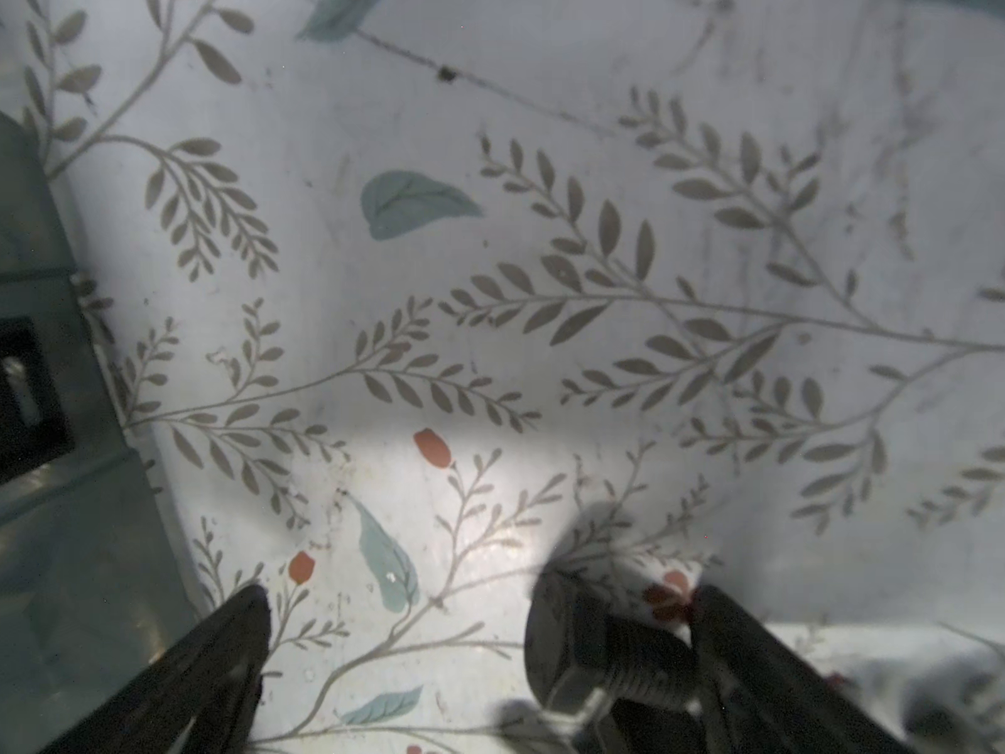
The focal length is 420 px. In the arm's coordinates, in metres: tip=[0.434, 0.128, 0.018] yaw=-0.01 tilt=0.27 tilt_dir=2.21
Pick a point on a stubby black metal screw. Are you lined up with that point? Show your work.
Stubby black metal screw: pixel (590, 652)
Where the gripper would land: (481, 581)
Error right in the picture ≈ 0.024 m
Error up in the picture ≈ 0.001 m
Picture right, in the arm's axes = (cos(yaw), sin(yaw)) = (cos(-0.01), sin(-0.01)) = (1.000, -0.010)
Picture up, in the arm's axes = (-sin(yaw), cos(yaw)) = (0.010, 1.000)
Move = error right × picture right + error up × picture up = 0.024 × (1.000, -0.010) + 0.001 × (0.010, 1.000) = (0.024, 0.001) m
New position = tip + move = (0.434, 0.128) + (0.024, 0.001) = (0.458, 0.129) m
Length of the move = √(0.024² + 0.001²) = 0.024 m
Lined up (within 0.02 m)? 0.024 ≥ 0.02, so no
